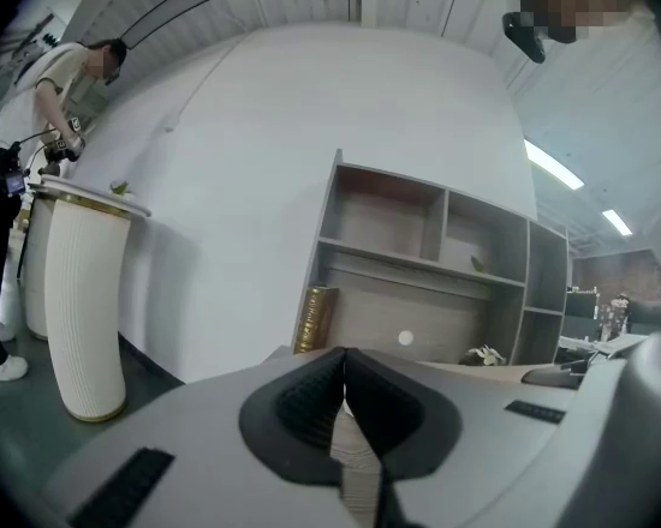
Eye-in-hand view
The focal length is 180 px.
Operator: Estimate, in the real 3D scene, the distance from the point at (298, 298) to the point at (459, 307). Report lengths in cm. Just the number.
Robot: 51.8
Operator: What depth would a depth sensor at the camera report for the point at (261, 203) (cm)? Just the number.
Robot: 60.6
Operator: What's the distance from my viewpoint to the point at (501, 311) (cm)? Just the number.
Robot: 43.2
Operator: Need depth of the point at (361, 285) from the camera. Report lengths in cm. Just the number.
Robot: 53.5
